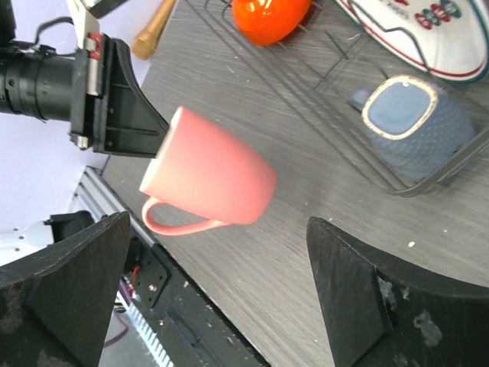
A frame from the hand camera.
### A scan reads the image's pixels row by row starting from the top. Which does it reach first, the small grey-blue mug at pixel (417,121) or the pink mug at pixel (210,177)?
the small grey-blue mug

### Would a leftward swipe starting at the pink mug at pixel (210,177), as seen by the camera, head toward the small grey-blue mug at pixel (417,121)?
no

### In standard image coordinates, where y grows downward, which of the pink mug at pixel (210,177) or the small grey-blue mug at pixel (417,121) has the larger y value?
the pink mug

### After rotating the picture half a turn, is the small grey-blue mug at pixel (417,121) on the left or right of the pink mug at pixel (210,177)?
left

